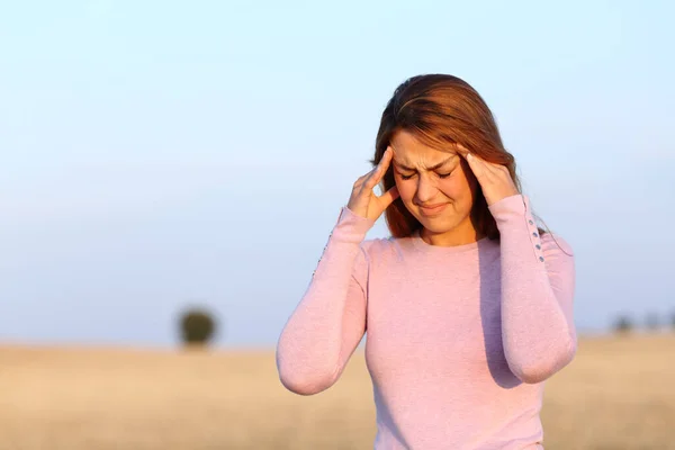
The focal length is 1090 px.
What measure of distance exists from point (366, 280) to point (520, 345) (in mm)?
675

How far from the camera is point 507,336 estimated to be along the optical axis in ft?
11.9

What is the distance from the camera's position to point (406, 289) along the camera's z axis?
3889mm

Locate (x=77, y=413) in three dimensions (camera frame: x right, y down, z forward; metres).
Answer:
(-4.32, 3.12, 18.14)

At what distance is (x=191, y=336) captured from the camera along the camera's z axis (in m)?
38.6

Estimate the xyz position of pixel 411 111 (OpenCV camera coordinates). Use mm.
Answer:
(252, -387, 3740)

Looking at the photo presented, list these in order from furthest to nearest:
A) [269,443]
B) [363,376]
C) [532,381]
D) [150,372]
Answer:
[150,372], [363,376], [269,443], [532,381]

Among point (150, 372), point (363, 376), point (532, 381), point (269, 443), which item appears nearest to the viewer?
point (532, 381)

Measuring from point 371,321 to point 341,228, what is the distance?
1.16 ft

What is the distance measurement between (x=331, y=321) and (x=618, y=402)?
43.3 feet

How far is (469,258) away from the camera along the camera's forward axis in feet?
12.9

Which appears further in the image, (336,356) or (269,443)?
(269,443)

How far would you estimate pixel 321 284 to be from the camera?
3.89m

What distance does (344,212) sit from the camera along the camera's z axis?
13.2ft

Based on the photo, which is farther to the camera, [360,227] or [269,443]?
[269,443]

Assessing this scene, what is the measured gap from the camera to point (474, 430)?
11.9 feet

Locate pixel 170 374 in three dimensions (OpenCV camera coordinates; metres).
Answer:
(-4.33, 3.86, 28.36)

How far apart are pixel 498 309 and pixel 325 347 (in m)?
0.62

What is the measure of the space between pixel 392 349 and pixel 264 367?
26022mm

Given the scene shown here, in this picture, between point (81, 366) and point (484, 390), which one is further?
point (81, 366)

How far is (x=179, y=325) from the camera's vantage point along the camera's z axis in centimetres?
3866

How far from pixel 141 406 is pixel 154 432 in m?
4.52

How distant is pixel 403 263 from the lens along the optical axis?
3967 millimetres
